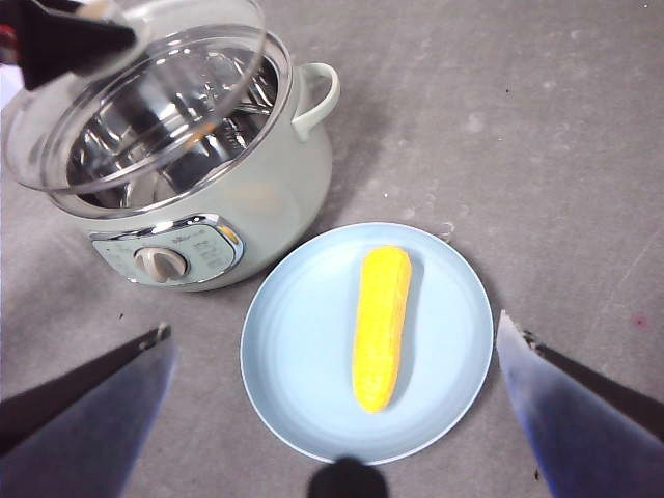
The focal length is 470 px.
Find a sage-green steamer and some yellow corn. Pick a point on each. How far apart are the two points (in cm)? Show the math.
Sage-green steamer: pixel (281, 176), depth ≈ 38.0 cm
Yellow corn: pixel (381, 325), depth ≈ 35.1 cm
Difference in the image plane ≈ 14.0 cm
Depth difference = 38.0 − 35.1 = 2.9 cm
Total distance = √(difference in the image plane² + depth difference²) = √(14.0² + 2.9²) = 14.3 cm
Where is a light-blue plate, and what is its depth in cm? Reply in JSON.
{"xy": [292, 354], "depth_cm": 38.8}
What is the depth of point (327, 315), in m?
0.400
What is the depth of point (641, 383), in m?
0.313
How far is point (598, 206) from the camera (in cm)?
39.3
